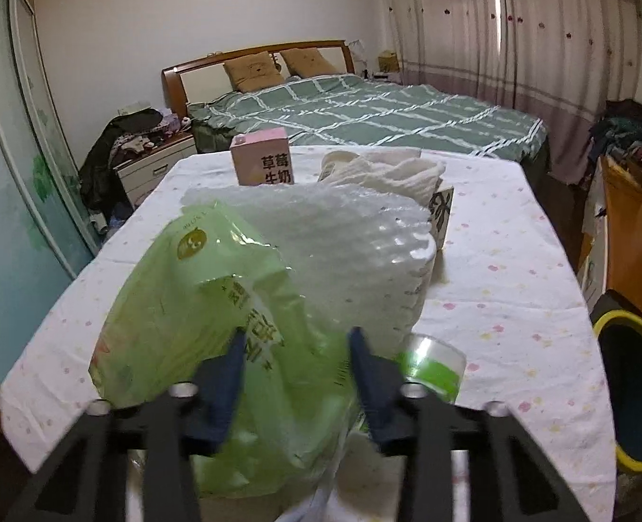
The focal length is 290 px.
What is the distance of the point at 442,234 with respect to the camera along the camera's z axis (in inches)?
10.90

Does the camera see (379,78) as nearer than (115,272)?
No

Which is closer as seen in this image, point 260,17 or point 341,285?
point 341,285

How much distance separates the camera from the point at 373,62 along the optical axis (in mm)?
2951

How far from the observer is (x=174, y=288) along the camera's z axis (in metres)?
0.098

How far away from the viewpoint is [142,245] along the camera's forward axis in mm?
344

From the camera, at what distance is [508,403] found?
0.532 ft

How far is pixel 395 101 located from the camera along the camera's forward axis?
5.481ft

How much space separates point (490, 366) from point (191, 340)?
8.22 inches

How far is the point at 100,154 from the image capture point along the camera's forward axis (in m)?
1.519

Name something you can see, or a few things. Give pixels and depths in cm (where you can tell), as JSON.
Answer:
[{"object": "tissue box", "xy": [441, 212], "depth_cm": 25.8}, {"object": "pink milk carton", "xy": [262, 163], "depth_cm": 24.0}, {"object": "crumpled green plastic bag", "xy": [214, 332], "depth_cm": 9.2}, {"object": "green-labelled jar", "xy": [432, 370], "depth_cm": 14.4}, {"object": "yellow-rimmed trash bin", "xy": [641, 380]}]

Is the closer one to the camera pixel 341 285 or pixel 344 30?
pixel 341 285

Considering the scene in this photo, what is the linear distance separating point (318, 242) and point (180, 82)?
242.3cm

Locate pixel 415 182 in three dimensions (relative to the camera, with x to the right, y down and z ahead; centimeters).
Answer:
(7.8, -6.4, 22.5)

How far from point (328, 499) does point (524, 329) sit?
0.679 feet

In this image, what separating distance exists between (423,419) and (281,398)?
49 mm

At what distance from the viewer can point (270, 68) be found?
2083 millimetres

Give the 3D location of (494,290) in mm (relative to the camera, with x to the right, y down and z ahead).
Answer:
(167, 28, 244)
